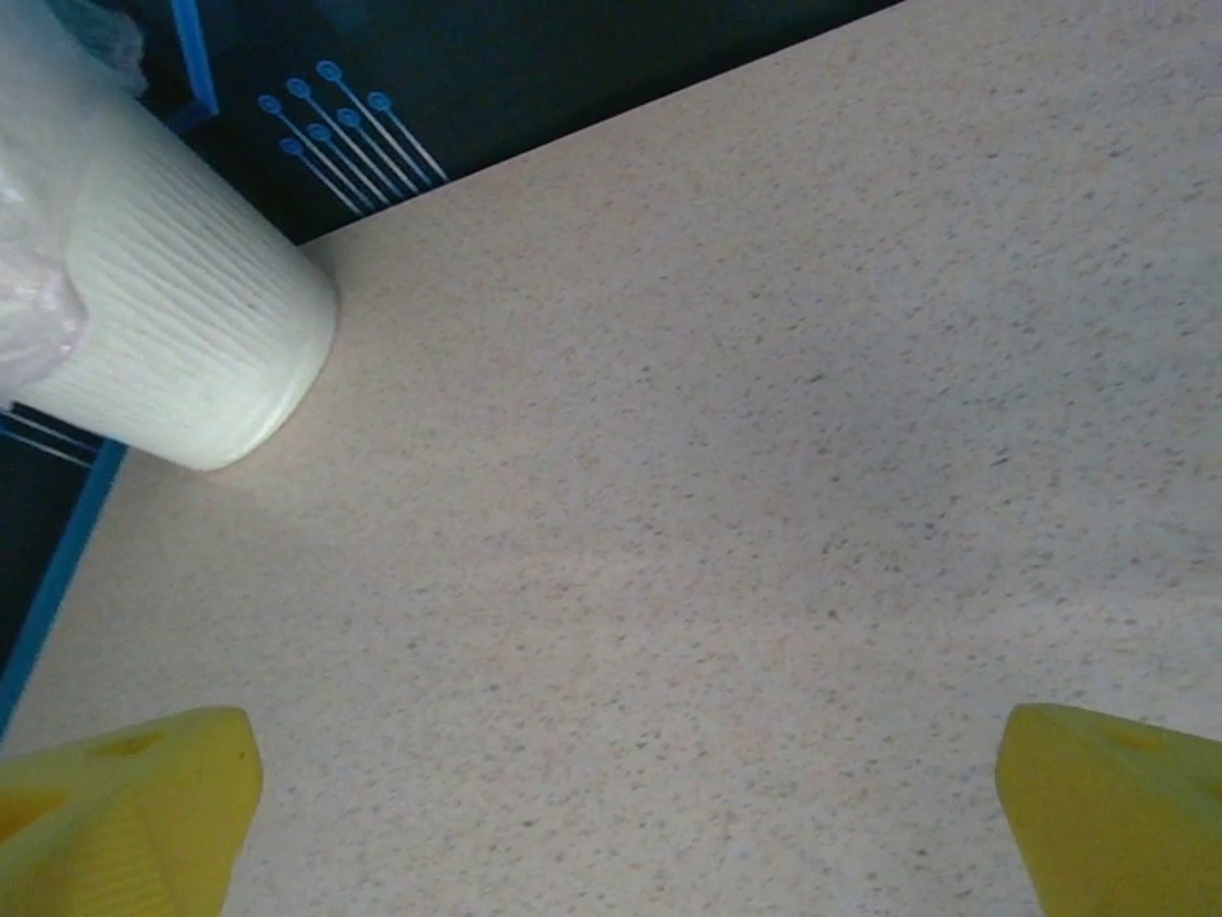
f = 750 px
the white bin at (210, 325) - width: 0.201 metres.
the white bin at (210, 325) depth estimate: 0.556 metres.
